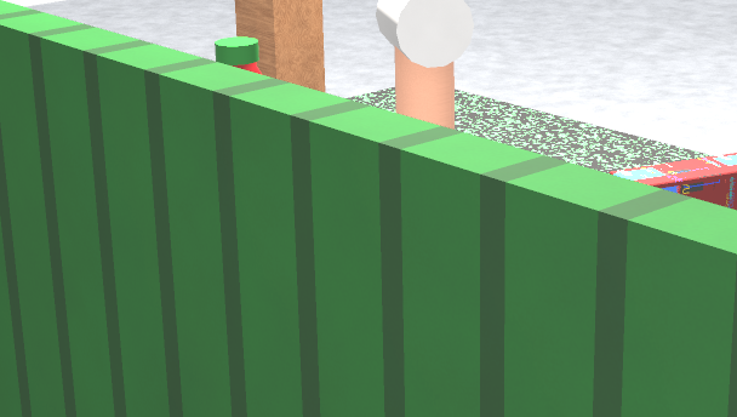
Which has the lower depth value, pixel (440, 101) or pixel (710, 198)?
pixel (710, 198)
Find which of pixel (433, 120) and pixel (289, 392) lies farther from the camera.
pixel (433, 120)
Which is nearest the camera out of pixel (706, 410) and pixel (428, 79)?
pixel (706, 410)
